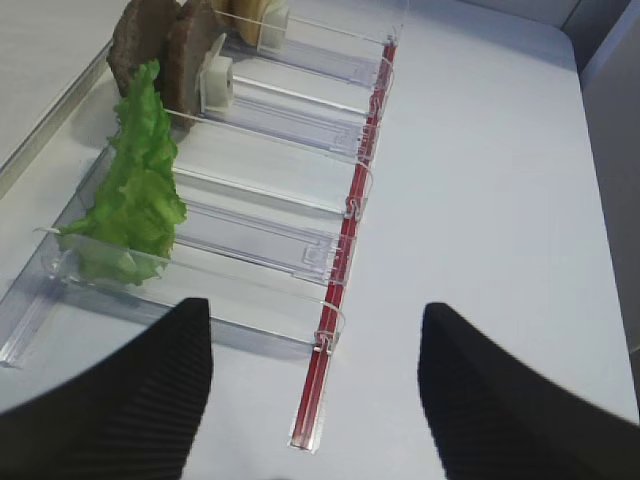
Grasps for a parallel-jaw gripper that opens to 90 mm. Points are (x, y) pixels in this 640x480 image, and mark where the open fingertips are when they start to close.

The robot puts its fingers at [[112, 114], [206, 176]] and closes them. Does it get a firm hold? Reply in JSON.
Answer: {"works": true}

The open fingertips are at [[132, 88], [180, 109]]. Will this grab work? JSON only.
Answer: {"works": true}

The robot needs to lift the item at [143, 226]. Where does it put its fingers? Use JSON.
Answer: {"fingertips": [[104, 143], [197, 159]]}

